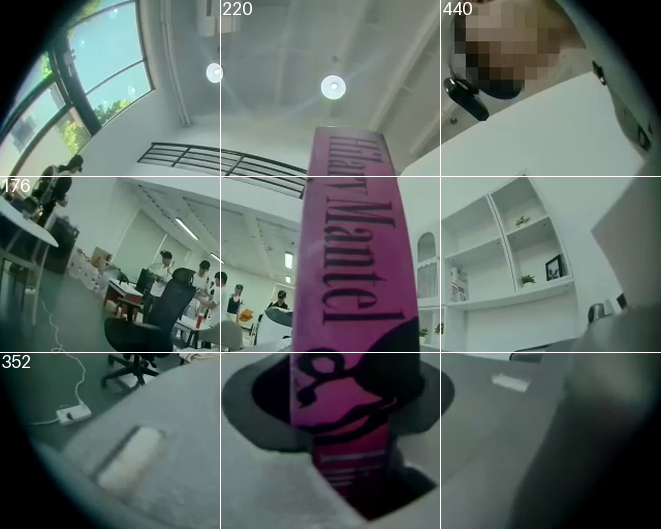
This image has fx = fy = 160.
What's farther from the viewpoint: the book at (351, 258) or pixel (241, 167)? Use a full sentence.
Of the book at (351, 258) and pixel (241, 167), the one with the larger depth is pixel (241, 167).
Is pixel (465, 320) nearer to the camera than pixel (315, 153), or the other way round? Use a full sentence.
Comparing pixel (315, 153) and pixel (465, 320), the smaller distance from the camera belongs to pixel (315, 153).
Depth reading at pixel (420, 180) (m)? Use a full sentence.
The z-distance from the camera to pixel (420, 180) is 1.84 m.
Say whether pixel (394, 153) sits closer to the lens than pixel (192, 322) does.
Nope.
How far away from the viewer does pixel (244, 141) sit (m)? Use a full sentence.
Measured from the camera, pixel (244, 141) is 2.79 m away.
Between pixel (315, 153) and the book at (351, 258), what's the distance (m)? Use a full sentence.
The 3D distance between pixel (315, 153) and the book at (351, 258) comes to 0.07 m.
